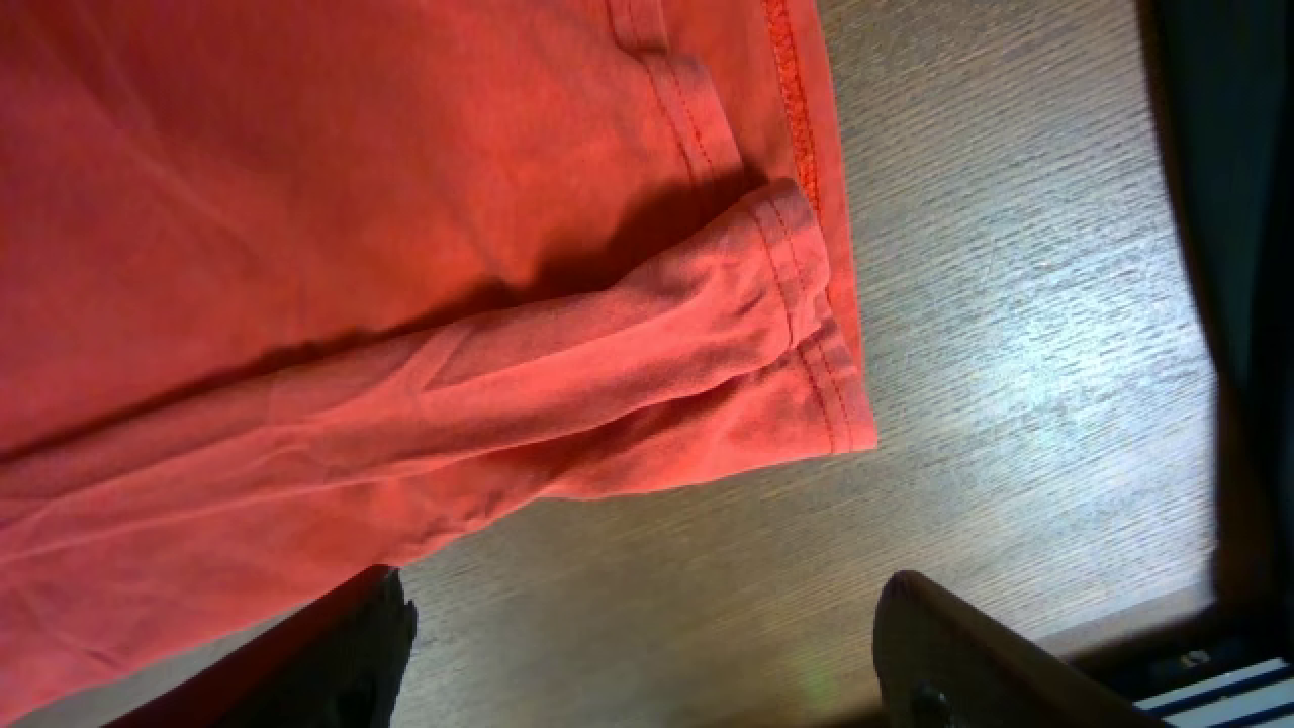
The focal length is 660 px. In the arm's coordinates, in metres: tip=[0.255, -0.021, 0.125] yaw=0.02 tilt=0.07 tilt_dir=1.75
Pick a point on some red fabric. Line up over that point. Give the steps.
Red fabric: at (425, 284)
Where the gripper would land: (648, 336)
Offset right in the image ≈ -0.074 m
Offset up in the image ≈ 0.015 m
Image right, in the arm's axes = (cos(yaw), sin(yaw)) = (cos(0.02), sin(0.02)) = (1.000, 0.020)
Image up, in the arm's axes = (-sin(yaw), cos(yaw)) = (-0.020, 1.000)
Move = offset right * image right + offset up * image up = -0.074 * (1.000, 0.020) + 0.015 * (-0.020, 1.000) = (-0.074, 0.014) m
Goal = tip + move = (0.255, -0.021) + (-0.074, 0.014) = (0.181, -0.007) m
Length of the move = sqrt((-0.074)^2 + 0.014^2) = 0.075 m
Lined up already (within 0.02 m)? 0.075 >= 0.02, so no
